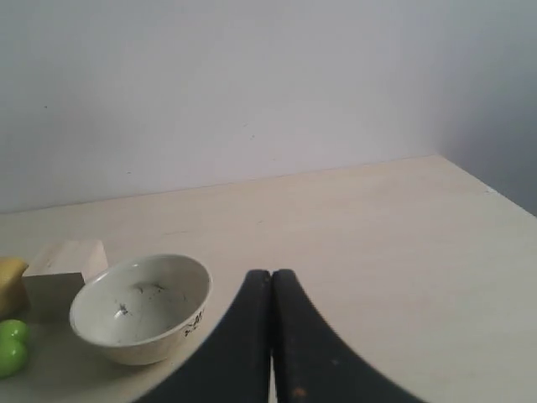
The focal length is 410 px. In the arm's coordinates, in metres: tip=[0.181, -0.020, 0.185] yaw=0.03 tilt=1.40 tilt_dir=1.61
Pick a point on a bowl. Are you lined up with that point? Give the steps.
Bowl: at (138, 310)
Where the gripper would land if lowered vertically: below the image
Offset right in the image: about -0.144 m
Offset up in the image: about 0.217 m
Image right, in the arm's axes = (cos(yaw), sin(yaw)) = (cos(0.03), sin(0.03)) = (1.000, 0.030)
Image up, in the arm's axes = (-sin(yaw), cos(yaw)) = (-0.030, 1.000)
Move = offset right * image right + offset up * image up = -0.144 * (1.000, 0.030) + 0.217 * (-0.030, 1.000) = (-0.151, 0.213) m
Target = tip + move = (0.181, -0.020) + (-0.151, 0.213) = (0.030, 0.193) m
Length of the move = sqrt((-0.151)^2 + 0.213^2) = 0.261 m
Lined up (within 0.02 m)? 0.261 >= 0.02, so no
